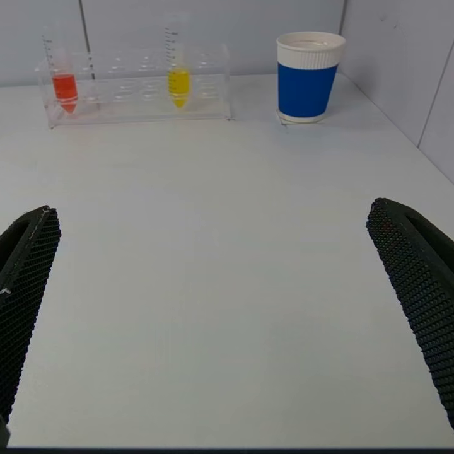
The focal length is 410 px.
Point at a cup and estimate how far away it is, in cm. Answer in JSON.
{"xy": [309, 49], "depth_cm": 44.2}
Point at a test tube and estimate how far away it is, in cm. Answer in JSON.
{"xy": [60, 64], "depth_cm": 51.6}
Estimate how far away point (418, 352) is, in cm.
24.4
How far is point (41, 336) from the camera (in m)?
0.268
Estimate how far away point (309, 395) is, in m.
0.226
